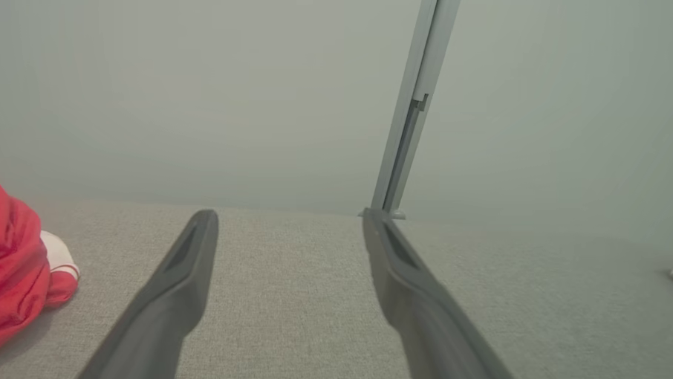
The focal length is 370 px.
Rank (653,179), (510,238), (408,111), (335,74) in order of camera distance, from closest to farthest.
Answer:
(510,238)
(335,74)
(408,111)
(653,179)

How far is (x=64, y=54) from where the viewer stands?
544mm

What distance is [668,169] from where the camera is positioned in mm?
935

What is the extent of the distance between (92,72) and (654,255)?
0.919 meters

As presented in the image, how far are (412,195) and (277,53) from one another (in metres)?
0.430

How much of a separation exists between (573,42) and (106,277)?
2.906ft

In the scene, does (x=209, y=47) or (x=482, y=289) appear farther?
(x=209, y=47)

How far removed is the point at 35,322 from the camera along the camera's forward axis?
0.237m

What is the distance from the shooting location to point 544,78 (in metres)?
0.780

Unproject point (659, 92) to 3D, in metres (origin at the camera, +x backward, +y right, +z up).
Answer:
(-0.839, 0.696, 0.210)

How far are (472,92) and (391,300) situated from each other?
0.763 metres

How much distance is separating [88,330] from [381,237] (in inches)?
9.85

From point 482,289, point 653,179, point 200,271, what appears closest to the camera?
point 200,271

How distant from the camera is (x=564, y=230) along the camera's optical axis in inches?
38.01

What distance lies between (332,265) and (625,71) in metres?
0.810

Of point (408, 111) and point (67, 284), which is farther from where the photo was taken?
point (408, 111)

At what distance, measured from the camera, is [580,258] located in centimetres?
50.7

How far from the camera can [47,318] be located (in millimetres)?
242

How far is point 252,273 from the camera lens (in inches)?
13.05

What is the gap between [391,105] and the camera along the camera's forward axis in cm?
73.5

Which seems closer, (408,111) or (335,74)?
(335,74)

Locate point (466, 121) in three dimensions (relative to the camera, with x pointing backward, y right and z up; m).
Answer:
(-0.794, 0.267, 0.141)

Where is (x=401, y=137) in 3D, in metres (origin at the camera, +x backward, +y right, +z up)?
(-0.785, 0.133, 0.107)
